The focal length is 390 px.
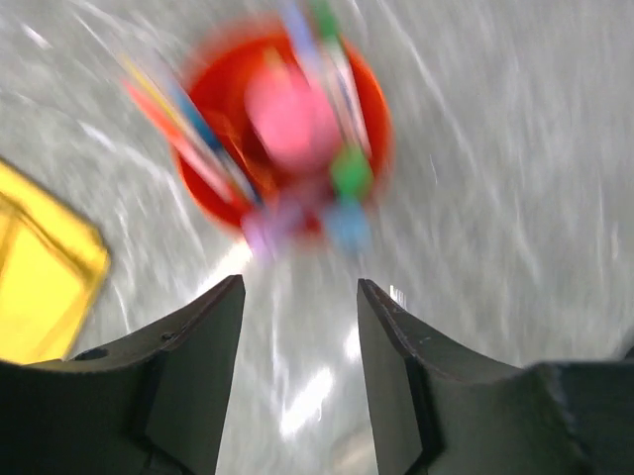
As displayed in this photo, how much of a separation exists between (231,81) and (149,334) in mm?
247

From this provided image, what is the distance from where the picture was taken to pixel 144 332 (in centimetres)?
9.0

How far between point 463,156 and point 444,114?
4.3 centimetres

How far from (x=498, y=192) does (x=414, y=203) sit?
0.081 meters

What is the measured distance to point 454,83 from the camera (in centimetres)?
35.5

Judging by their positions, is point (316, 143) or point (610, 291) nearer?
point (316, 143)

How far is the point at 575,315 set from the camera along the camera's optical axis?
0.372 m

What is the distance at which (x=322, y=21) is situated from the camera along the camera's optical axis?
0.785ft

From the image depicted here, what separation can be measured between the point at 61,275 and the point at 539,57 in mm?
469

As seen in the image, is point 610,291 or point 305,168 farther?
point 610,291

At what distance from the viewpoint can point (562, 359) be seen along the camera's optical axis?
37.4 cm

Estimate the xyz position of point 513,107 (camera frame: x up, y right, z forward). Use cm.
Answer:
(12.4, 18.4, 35.8)

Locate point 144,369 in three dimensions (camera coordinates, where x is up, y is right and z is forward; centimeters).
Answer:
(-2.2, -2.9, 6.5)

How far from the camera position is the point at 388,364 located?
9.1 centimetres

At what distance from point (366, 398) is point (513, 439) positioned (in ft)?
1.167

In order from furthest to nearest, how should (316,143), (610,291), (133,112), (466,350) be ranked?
(610,291) > (133,112) > (316,143) > (466,350)

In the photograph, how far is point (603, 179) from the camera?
36.4cm

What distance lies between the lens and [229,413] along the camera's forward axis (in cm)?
36.8

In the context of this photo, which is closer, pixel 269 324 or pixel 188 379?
pixel 188 379

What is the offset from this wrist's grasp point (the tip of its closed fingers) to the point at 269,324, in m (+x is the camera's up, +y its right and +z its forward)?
(-0.061, -0.037, 0.214)

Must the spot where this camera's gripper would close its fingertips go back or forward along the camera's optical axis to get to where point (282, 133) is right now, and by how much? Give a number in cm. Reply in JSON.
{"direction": "forward", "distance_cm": 5.3}

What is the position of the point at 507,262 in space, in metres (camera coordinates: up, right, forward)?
(-0.022, 0.182, 0.367)

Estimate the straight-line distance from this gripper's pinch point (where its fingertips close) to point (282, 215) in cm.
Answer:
11.2

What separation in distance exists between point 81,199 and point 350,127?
9.91 inches

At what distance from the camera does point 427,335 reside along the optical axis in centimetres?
9.0

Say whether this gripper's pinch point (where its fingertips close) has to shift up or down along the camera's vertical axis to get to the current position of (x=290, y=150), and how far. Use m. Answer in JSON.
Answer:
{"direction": "up", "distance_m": 0.064}

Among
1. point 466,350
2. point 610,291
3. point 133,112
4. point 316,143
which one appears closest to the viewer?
point 466,350
